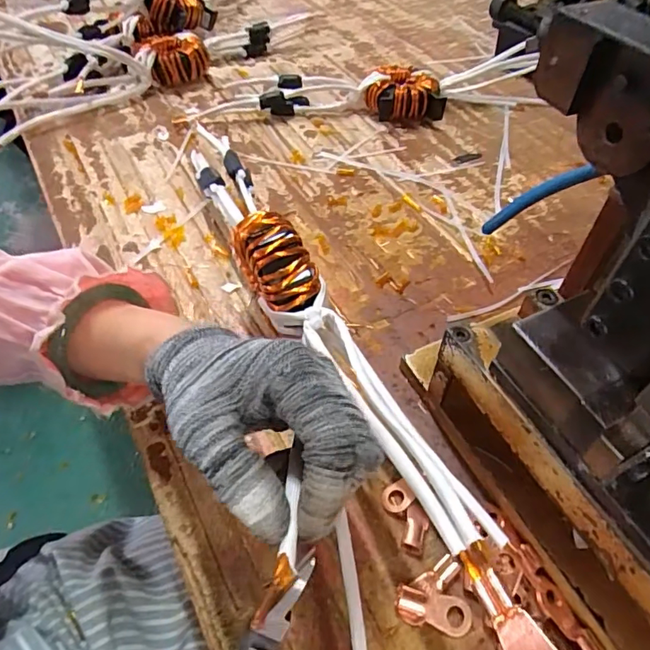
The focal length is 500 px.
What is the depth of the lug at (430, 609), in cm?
27.4
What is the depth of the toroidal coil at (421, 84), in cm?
63.6
